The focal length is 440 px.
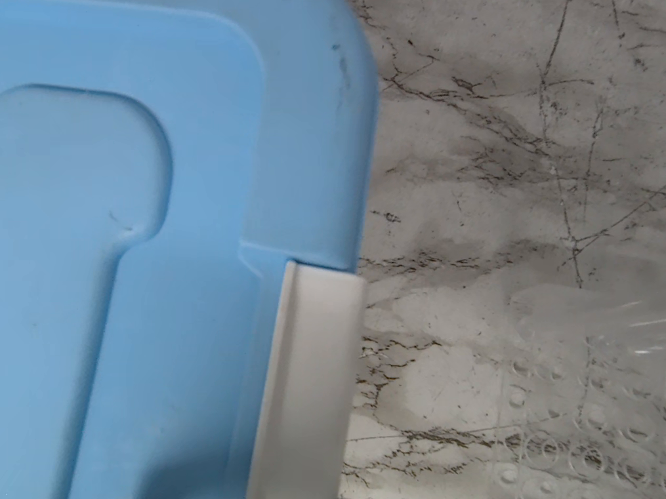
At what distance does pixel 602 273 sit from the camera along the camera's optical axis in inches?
11.42

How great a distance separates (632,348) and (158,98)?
28.0 cm

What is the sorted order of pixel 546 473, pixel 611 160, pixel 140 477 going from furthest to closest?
1. pixel 611 160
2. pixel 546 473
3. pixel 140 477

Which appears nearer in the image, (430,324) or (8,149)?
(8,149)

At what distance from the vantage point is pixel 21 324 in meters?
0.089

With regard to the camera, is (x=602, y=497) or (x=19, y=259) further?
(x=602, y=497)

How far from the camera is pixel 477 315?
0.279m

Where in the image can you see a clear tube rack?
(597, 469)

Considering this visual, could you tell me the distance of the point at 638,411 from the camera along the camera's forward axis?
27.5 cm

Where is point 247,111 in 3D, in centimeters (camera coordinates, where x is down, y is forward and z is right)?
(-3.1, 10.5, -2.1)

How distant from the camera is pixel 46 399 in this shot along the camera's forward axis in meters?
0.087

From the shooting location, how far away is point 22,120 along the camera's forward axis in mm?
99

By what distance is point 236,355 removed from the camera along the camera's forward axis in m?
0.092

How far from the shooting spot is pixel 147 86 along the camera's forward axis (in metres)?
0.103

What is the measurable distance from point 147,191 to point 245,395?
0.050m

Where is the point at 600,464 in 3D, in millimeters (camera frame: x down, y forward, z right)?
(107, 267, 135)

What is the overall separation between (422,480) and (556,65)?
24.3cm

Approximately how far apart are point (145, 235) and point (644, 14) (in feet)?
1.115
